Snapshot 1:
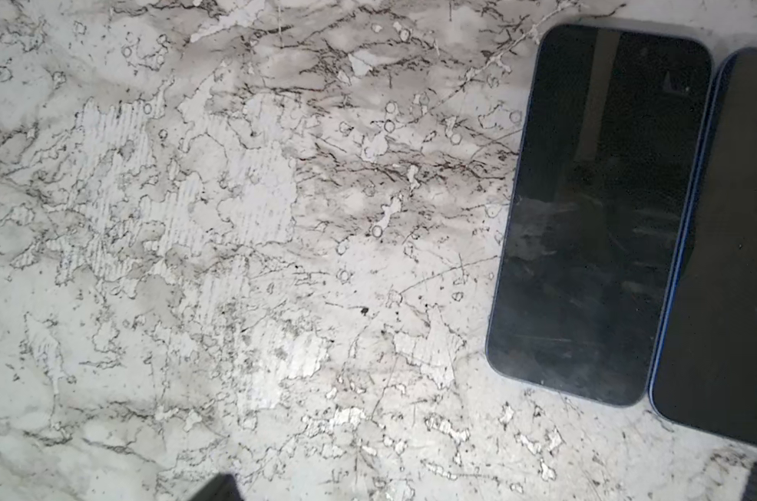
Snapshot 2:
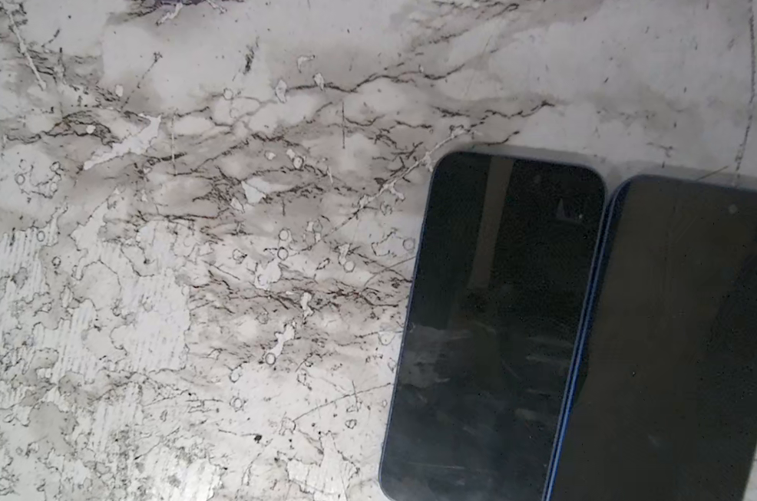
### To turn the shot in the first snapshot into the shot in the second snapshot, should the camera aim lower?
no

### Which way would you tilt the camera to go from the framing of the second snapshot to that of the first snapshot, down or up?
down

